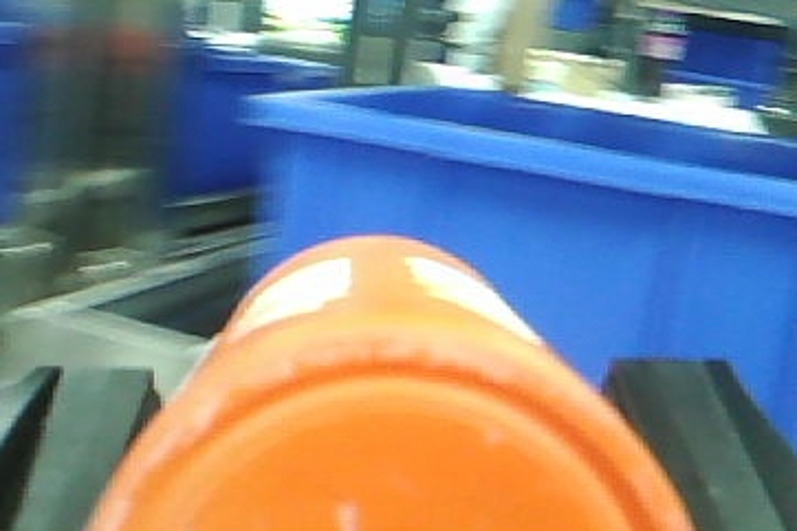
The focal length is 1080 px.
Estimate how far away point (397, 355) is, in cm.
8.1
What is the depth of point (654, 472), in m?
0.081
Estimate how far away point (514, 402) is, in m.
0.081
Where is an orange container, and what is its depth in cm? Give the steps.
Location: (384, 501)
Endpoints: (119, 469), (659, 469)
Apparent span = 659 - 119 = 540 px
True span ≈ 4.0 cm
Distance = focal length × true span / apparent span = 1080 × 4.0 / 540 = 8.0 cm
